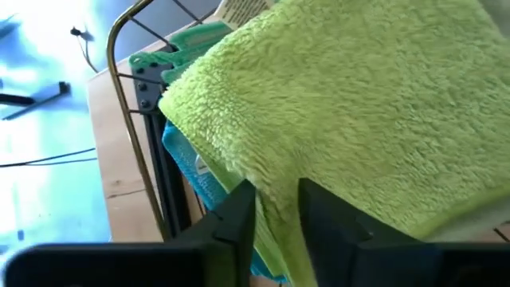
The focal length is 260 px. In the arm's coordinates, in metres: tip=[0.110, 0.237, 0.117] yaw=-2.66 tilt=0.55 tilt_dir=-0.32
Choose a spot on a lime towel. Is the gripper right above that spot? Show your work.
Lime towel: at (358, 104)
Where the gripper would land: (280, 190)
Error right in the image ≈ 0.032 m
Error up in the image ≈ 0.039 m
Image right, in the arm's axes = (cos(yaw), sin(yaw)) = (cos(-2.66), sin(-2.66)) = (-0.886, -0.463)
Image up, in the arm's axes = (-sin(yaw), cos(yaw)) = (0.463, -0.886)
Move = error right × image right + error up × image up = 0.032 × (-0.886, -0.463) + 0.039 × (0.463, -0.886) = (-0.010, -0.049) m
New position = tip + move = (0.110, 0.237) + (-0.010, -0.049) = (0.100, 0.188) m
Length of the move = √((-0.010)² + (-0.049)²) = 0.050 m
Lined up (within 0.02 m)? 0.050 ≥ 0.02, so no
